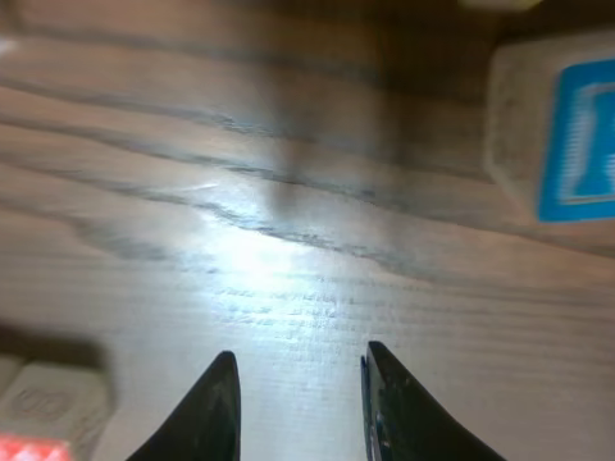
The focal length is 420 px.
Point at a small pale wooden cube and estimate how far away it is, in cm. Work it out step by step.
Position in the image: (53, 405)
Endpoints: (10, 390), (105, 421)
Apparent size = sqrt((105 - 10)**2 + (421 - 390)**2) = 100 px
Actual size ~ 3.4 cm
Depth = focal length * actual size / apparent size = 420 * 3.4 / 100 = 14.3 cm
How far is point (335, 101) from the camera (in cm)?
10.2
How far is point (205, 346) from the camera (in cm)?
14.6
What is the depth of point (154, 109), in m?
0.11
